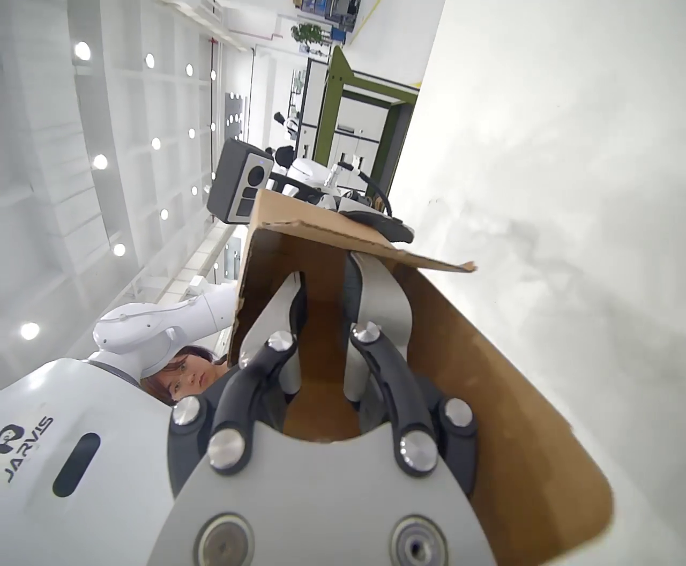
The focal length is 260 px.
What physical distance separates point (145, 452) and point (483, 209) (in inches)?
20.58

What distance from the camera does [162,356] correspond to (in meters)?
0.487

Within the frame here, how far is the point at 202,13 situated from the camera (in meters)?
2.940

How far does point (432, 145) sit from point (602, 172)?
0.284 m

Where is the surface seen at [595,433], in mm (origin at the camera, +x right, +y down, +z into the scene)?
(181, 119, 162)

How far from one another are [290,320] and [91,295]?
15.591 feet

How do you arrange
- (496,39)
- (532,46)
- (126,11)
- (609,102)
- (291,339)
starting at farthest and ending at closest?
1. (126,11)
2. (496,39)
3. (532,46)
4. (609,102)
5. (291,339)

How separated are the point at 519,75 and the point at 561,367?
29.8cm

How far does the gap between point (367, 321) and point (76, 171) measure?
4.329m

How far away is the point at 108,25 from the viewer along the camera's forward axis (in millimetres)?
2589

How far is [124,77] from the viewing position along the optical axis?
3017mm

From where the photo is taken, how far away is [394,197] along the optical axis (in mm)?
564

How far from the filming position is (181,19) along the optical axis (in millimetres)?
3400

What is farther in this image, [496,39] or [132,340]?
[132,340]

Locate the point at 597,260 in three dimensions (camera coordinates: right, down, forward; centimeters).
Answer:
(19.0, -0.5, 17.8)

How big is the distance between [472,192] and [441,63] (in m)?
0.267

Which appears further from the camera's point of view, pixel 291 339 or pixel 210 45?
pixel 210 45

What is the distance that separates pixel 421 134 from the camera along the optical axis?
46.9 cm

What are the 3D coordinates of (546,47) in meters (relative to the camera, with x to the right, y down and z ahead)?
(0.202, -0.216, 0.229)

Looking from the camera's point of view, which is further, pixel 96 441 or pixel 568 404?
pixel 96 441

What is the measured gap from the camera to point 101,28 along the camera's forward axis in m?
2.533

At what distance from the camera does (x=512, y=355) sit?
0.799 feet

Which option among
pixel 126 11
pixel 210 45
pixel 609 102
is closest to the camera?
pixel 609 102
